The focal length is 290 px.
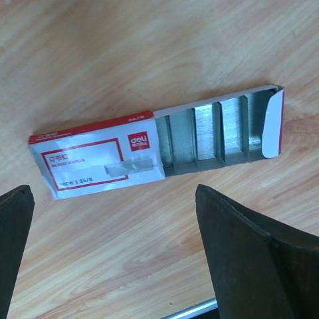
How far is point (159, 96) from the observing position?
14.9 centimetres

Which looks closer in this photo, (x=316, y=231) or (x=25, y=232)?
(x=25, y=232)

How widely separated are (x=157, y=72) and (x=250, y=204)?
10.7 cm

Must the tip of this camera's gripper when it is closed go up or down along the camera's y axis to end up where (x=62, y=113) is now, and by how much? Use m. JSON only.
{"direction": "up", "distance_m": 0.042}

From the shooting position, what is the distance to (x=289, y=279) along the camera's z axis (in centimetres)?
7.4

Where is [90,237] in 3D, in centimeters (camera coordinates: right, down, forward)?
(-4.9, 5.5, 19.6)

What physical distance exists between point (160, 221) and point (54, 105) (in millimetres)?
103

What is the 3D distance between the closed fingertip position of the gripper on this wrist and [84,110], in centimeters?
4.4

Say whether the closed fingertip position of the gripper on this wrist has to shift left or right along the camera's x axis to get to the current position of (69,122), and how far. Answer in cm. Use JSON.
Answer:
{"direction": "left", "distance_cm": 1.9}

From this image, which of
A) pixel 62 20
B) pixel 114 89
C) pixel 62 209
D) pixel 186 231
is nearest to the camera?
pixel 62 20

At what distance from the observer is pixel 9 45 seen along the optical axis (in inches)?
4.93

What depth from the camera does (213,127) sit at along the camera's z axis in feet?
0.514

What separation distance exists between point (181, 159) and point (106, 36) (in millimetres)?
77

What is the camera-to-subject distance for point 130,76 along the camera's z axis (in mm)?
141

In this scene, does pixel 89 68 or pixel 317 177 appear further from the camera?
pixel 317 177

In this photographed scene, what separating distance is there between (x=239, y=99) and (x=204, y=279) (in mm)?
150

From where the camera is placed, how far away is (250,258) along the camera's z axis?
0.093 m

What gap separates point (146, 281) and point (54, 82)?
0.551ft

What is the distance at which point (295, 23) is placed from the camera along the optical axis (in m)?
0.140

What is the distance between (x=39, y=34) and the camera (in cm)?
12.5

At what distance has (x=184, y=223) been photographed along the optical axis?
199 mm

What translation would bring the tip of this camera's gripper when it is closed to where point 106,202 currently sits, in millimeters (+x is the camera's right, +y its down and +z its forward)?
(-5, 11, 35)

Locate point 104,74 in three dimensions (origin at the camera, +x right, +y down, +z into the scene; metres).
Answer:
(-0.028, -0.043, 0.139)

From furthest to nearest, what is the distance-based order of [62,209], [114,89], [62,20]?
[62,209] → [114,89] → [62,20]

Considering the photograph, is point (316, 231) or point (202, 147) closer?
point (202, 147)

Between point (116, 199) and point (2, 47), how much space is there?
4.24 inches

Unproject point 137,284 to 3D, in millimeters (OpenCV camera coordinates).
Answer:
(-18, 101, 229)
